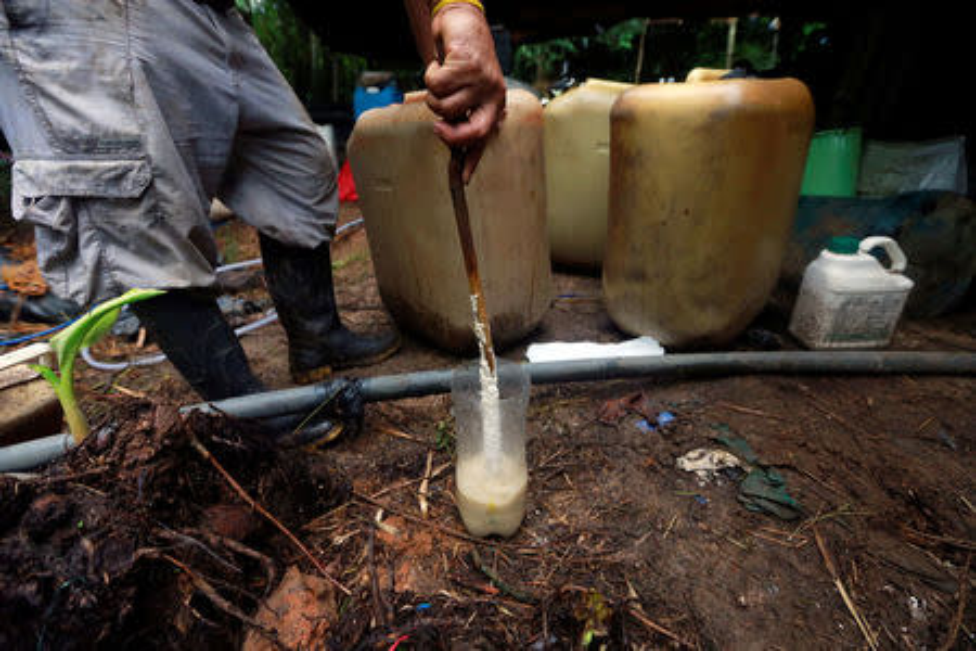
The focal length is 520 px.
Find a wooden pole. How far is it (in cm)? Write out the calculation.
Position in the image: (469, 252)
Edge pixels: (452, 148), (493, 374)
Size in pixels = sqrt((493 - 452)**2 + (374 - 148)**2) = 230 px
Actual size ~ 27.3 cm
Depth = focal length * actual size / size in pixels = 520 * 27.3 / 230 = 61.7 cm
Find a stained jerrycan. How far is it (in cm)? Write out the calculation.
Position in the image: (701, 202)
Edge pixels: (660, 341), (738, 79)
Size in pixels = sqrt((738 - 660)**2 + (341 - 79)**2) = 273 px
Actual size ~ 52.9 cm
Depth = focal length * actual size / size in pixels = 520 * 52.9 / 273 = 100.8 cm
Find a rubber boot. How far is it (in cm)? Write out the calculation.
Position in the image: (315, 313)
Edge pixels: (263, 235), (348, 367)
Size in pixels = sqrt((348 - 263)**2 + (367 - 235)**2) = 157 px
Actual size ~ 31.7 cm
Depth = focal length * actual size / size in pixels = 520 * 31.7 / 157 = 105.0 cm
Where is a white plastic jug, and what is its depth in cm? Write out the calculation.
Position in the image: (851, 296)
Edge pixels: (803, 343), (899, 248)
Size in pixels = sqrt((899 - 803)**2 + (343 - 248)**2) = 135 px
Actual size ~ 28.0 cm
Depth = focal length * actual size / size in pixels = 520 * 28.0 / 135 = 107.9 cm
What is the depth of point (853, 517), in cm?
74.5
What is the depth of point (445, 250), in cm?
102.0
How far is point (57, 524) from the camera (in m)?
0.540
